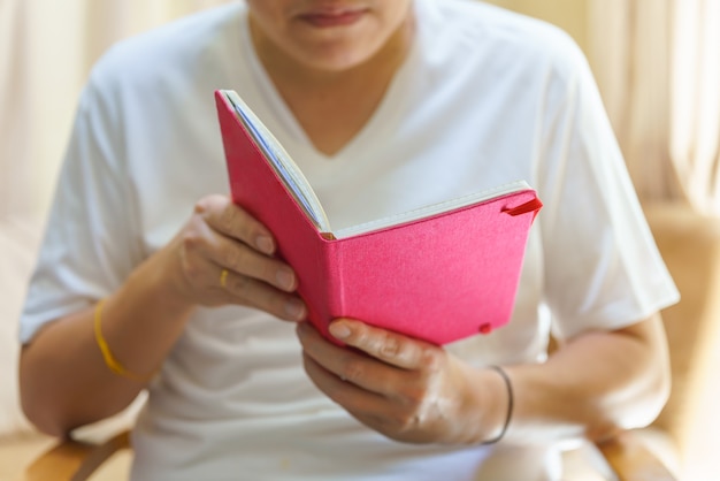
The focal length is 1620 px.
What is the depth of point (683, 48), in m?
1.497
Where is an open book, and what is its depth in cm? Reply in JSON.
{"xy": [385, 253], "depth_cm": 95.5}
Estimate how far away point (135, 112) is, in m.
1.200
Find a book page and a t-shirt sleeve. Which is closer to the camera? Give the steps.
Book page: pixel (433, 208), depth ≈ 94.3 cm
T-shirt sleeve: pixel (594, 218), depth ≈ 117.6 cm
Comparison: 94.3 < 117.6
Answer: book page
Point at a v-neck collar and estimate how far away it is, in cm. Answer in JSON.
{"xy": [367, 129], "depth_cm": 118.3}
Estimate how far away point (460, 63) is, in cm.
119.4
